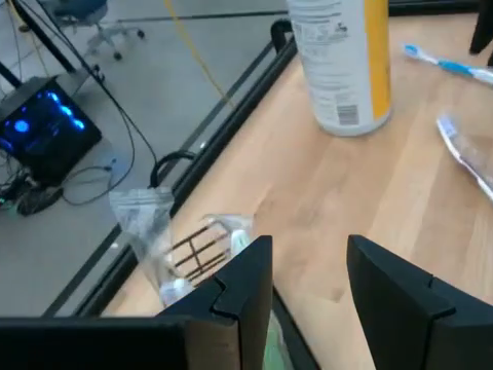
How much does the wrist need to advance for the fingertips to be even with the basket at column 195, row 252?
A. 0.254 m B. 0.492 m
A

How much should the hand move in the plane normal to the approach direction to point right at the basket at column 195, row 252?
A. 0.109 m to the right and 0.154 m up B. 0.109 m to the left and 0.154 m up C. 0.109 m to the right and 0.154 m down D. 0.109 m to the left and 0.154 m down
D

